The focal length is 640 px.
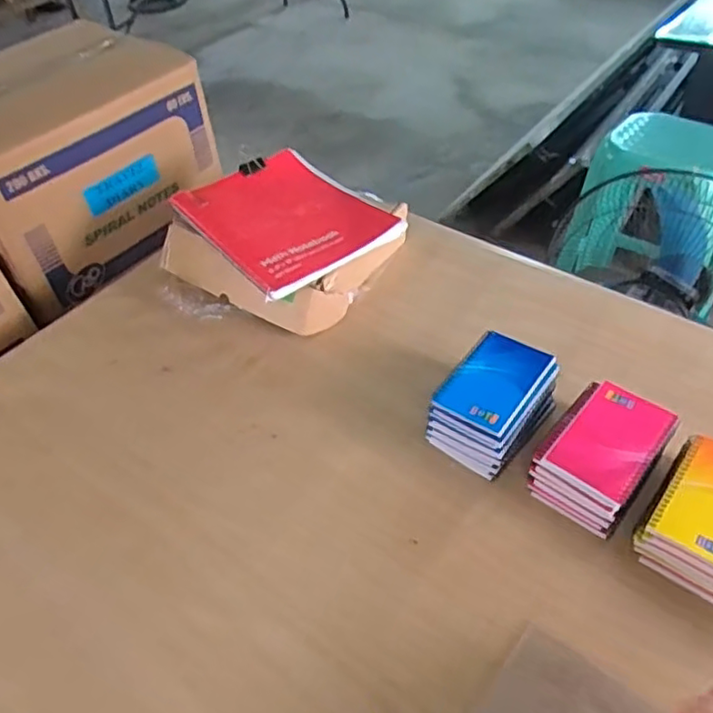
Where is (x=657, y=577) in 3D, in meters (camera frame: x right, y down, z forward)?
(0.286, 0.209, 0.603)

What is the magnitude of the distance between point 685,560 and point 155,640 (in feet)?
1.602

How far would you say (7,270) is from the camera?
0.981 metres

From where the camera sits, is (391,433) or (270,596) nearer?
(270,596)

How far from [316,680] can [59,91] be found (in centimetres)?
108.4

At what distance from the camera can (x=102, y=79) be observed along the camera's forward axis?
118.8 centimetres

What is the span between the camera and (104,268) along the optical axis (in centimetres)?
115.1

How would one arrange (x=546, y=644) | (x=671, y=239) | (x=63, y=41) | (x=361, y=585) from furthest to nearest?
(x=63, y=41), (x=671, y=239), (x=361, y=585), (x=546, y=644)

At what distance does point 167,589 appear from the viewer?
0.614m

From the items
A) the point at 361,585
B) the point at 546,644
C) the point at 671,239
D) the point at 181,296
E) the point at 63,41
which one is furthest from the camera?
the point at 63,41

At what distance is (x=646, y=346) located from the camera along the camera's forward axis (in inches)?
30.50

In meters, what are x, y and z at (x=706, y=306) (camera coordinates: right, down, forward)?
(0.599, -0.086, 1.090)

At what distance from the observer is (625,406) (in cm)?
67.5

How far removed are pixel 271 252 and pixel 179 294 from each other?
0.165 m

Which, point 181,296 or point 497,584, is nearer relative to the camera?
point 497,584

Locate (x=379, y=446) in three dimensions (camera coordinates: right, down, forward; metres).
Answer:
(0.027, 0.104, 0.732)

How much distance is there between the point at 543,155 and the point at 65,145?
73.81 inches

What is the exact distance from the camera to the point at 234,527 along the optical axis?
2.142ft

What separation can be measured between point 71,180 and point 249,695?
32.69 inches

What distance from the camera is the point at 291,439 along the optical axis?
750mm

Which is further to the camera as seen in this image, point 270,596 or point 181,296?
point 181,296

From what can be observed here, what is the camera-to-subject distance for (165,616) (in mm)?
597

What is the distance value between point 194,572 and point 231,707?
0.431ft
